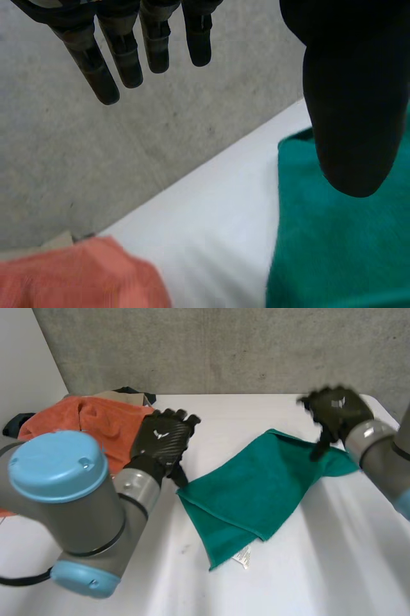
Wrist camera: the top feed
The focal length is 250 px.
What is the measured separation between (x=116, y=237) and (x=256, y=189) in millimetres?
336

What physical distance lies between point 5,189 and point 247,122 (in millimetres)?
659

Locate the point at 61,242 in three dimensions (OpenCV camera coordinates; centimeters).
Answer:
(-26.3, 15.6, 45.4)

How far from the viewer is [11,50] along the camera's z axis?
544 millimetres

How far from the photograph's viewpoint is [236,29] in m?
0.78

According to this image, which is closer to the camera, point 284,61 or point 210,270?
point 210,270

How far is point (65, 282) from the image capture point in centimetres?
26.8

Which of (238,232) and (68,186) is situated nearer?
(238,232)

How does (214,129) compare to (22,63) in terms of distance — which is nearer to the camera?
(22,63)

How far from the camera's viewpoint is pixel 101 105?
0.63m

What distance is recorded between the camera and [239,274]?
10.93 inches

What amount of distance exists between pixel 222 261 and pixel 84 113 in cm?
49.5

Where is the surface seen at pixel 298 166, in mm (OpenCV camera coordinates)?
(144, 17, 391)

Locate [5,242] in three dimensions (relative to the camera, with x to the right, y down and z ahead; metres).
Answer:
(-0.447, 0.193, 0.556)

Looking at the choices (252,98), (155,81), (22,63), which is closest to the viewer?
(22,63)

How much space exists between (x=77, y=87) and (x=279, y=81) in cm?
62.2

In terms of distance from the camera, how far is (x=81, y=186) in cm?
61.6

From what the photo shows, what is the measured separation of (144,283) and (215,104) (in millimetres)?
562

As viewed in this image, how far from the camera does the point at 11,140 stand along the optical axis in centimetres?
55.1

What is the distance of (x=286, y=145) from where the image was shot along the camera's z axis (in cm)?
45.7

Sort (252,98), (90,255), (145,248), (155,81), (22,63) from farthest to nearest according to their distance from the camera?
(252,98)
(155,81)
(22,63)
(145,248)
(90,255)

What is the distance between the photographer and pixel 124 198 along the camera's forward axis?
2.169 ft

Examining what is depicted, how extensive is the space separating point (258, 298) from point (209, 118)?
57.3 cm
